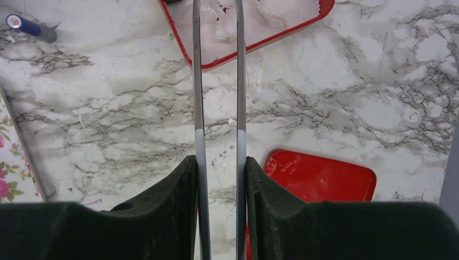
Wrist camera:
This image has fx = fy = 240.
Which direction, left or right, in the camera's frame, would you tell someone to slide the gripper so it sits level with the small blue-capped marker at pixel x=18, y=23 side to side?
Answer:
left
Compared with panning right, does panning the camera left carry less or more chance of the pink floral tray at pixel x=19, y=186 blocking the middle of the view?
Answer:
more
